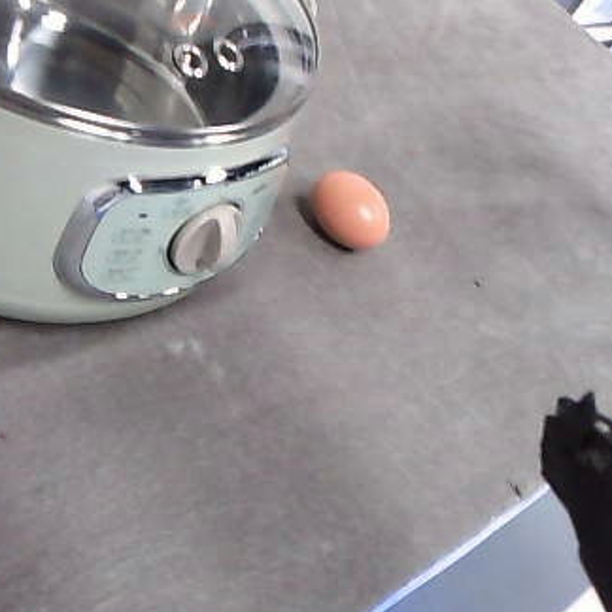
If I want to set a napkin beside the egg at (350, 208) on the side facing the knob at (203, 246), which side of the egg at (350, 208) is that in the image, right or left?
left
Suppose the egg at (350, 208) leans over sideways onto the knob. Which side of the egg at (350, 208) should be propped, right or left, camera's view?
left
